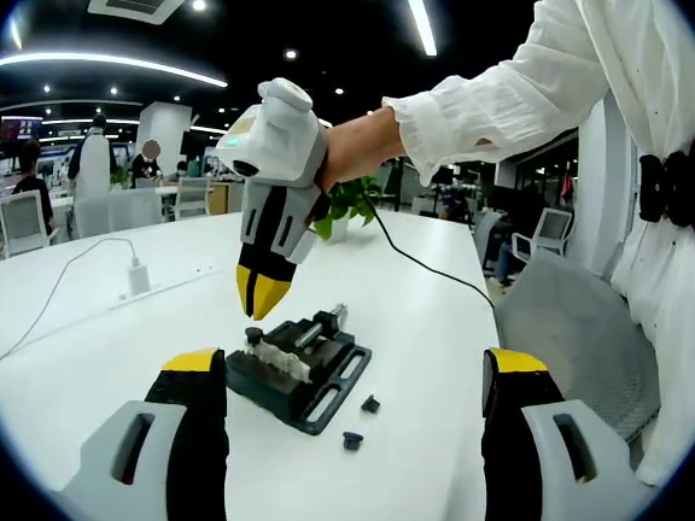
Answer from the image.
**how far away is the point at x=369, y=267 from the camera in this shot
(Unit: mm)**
Approx. 681 millimetres

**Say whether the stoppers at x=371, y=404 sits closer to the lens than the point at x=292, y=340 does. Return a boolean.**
True

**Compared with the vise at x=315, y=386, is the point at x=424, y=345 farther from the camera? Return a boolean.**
True

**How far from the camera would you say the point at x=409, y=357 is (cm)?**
Approx. 32.6 centimetres

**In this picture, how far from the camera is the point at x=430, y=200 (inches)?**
Approx. 165.1 inches

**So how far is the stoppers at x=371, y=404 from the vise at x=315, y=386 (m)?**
Approx. 0.060 metres

